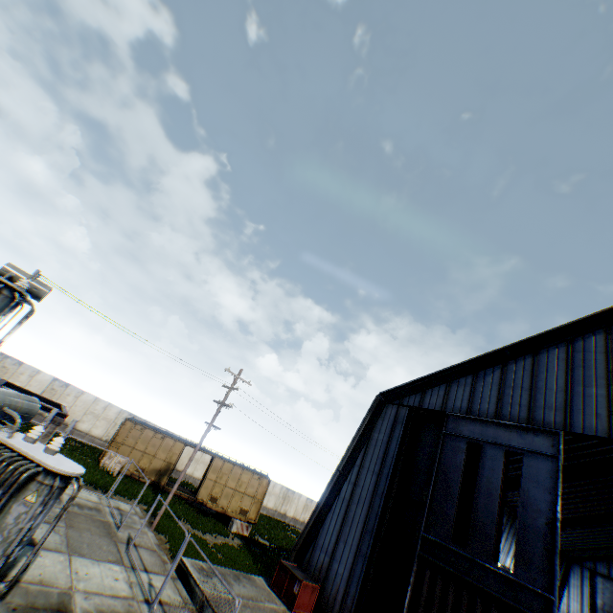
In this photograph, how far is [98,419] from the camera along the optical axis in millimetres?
27641

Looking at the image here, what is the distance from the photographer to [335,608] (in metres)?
13.8

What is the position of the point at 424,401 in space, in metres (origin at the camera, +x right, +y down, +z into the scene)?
(6.60, 5.32, 17.11)

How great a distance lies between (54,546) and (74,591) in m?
2.47

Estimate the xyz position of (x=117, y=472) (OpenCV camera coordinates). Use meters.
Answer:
(-13.83, 12.15, 22.41)

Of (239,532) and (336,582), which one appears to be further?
(239,532)

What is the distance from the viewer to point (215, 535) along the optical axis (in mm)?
20406

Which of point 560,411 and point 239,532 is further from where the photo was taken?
point 239,532

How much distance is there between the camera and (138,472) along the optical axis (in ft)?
76.3

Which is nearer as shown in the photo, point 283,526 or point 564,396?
point 564,396

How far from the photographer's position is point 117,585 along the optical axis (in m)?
10.2

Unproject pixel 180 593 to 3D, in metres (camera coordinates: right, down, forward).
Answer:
(-4.76, 10.85, 11.59)

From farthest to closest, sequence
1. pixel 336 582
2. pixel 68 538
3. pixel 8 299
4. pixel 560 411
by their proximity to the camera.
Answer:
pixel 336 582 → pixel 560 411 → pixel 68 538 → pixel 8 299

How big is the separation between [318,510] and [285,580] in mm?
3568

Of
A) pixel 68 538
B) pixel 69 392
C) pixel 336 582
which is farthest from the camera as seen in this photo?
pixel 69 392

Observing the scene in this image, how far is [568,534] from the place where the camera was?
34844 mm

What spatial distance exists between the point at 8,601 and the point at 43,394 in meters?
23.1

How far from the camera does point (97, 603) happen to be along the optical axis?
8922 mm

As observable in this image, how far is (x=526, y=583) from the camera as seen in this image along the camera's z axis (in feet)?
34.0

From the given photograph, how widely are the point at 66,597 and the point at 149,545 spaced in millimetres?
6288

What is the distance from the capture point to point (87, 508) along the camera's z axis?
14.7 meters

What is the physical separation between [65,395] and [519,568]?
106ft

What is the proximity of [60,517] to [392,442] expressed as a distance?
14.4 m
